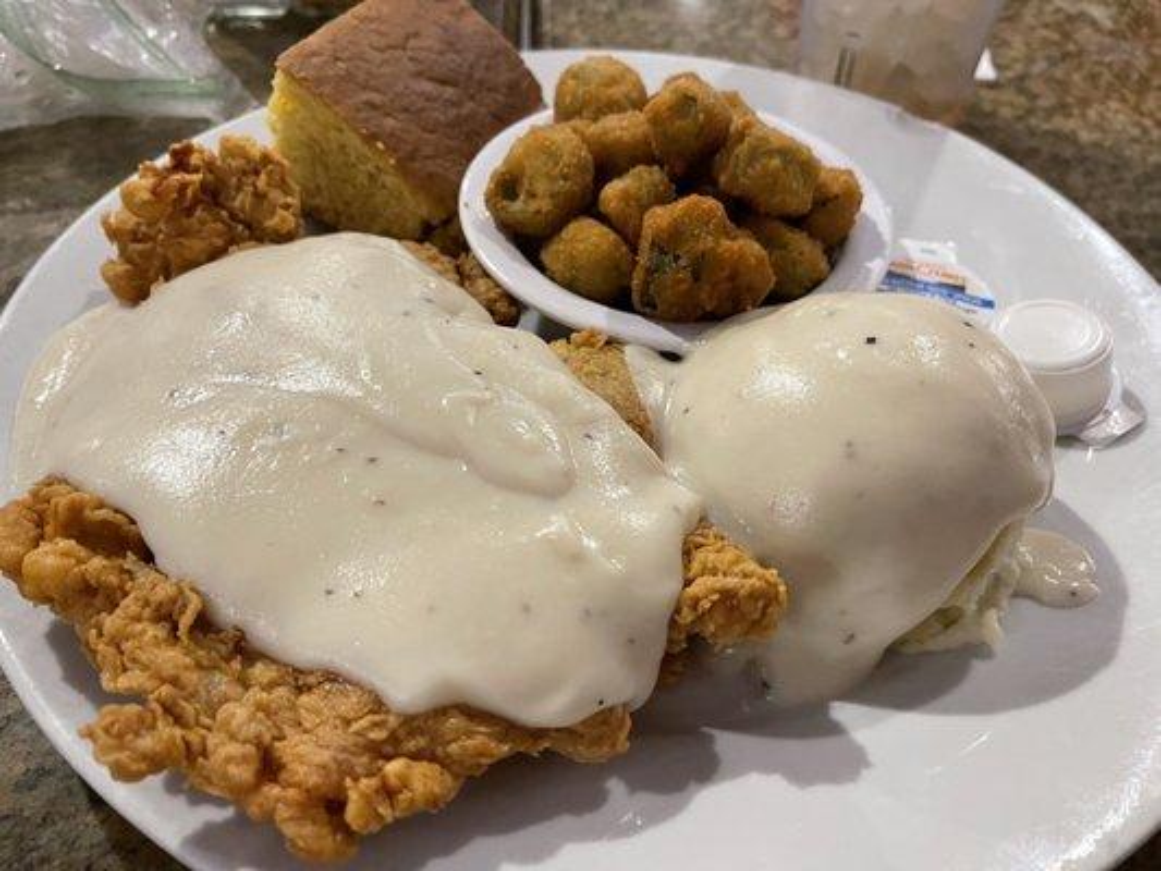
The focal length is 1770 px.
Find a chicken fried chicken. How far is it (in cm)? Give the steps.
Location: (197, 212)
Edges: (101, 268), (288, 168)
Size in the image = √((288 − 101)² + (268 − 168)²) = 212 px
Real size ≈ 5.4 cm
Distance = focal length × real size ÷ size in the image = 1770 × 5.4 ÷ 212 = 45.1 cm
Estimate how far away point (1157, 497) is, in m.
0.443
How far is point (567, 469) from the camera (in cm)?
39.4
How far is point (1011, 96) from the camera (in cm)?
62.3
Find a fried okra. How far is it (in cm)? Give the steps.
Location: (698, 264)
Edges: (639, 249), (772, 284)
Size in the image = √((772 − 639)² + (284 − 249)²) = 138 px
Real size ≈ 3.4 cm
Distance = focal length × real size ÷ size in the image = 1770 × 3.4 ÷ 138 = 43.6 cm
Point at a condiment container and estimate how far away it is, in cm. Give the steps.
Location: (1061, 356)
Edges: (1027, 301), (1098, 412)
Size in the image = √((1098 − 1027)² + (412 − 301)²) = 132 px
Real size ≈ 3.4 cm
Distance = focal length × real size ÷ size in the image = 1770 × 3.4 ÷ 132 = 45.6 cm
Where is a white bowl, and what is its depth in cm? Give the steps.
Location: (626, 323)
Edges: (473, 249), (887, 244)
Size in the image = √((887 − 473)² + (249 − 244)²) = 414 px
Real size ≈ 10.7 cm
Distance = focal length × real size ÷ size in the image = 1770 × 10.7 ÷ 414 = 45.7 cm
